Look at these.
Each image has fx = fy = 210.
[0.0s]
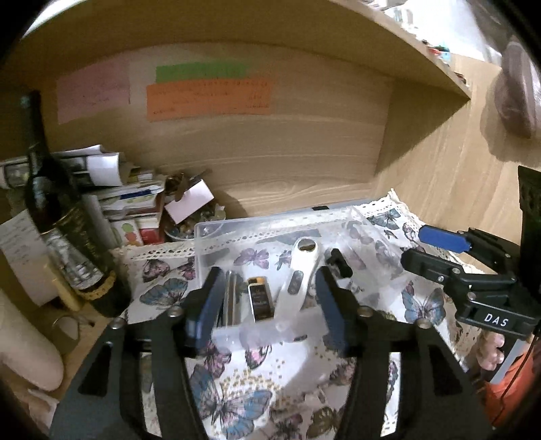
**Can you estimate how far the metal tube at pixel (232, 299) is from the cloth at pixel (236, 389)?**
Around 12.1 cm

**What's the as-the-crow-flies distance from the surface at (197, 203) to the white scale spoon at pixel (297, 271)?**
Around 17.8 cm

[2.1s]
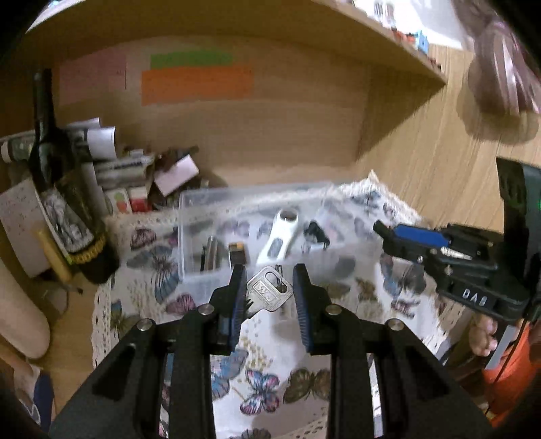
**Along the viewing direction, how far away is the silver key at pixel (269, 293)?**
Around 11.8 cm

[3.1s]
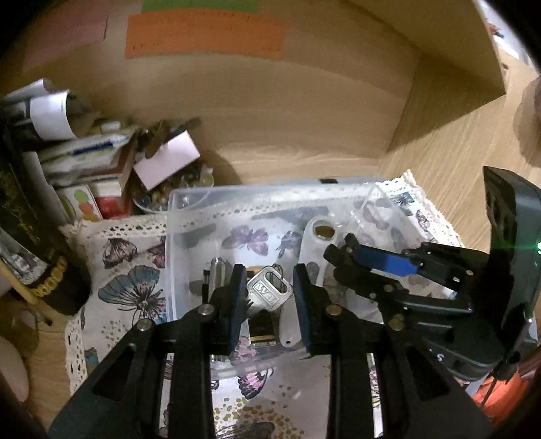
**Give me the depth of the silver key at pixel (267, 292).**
Around 11.7 cm

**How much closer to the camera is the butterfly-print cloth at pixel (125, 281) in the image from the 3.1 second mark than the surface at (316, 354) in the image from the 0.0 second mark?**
3.5 cm

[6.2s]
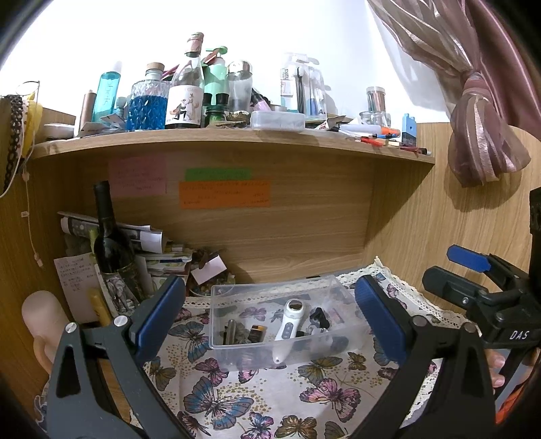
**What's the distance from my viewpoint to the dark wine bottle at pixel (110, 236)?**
Around 24.6 cm

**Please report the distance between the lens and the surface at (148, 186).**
Around 40.0 cm

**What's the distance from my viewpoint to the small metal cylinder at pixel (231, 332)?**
Around 34.4 cm

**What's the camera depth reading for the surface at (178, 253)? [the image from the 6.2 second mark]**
Around 38.5 cm

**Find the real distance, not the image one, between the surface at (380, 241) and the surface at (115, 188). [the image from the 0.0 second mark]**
Around 46.4 cm

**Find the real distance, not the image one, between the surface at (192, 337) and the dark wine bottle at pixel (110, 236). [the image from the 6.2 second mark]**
Around 22.5 cm

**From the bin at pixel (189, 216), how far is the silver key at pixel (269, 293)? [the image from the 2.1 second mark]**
Around 24.5 cm

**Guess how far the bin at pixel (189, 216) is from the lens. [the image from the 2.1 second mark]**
Around 32.0 cm

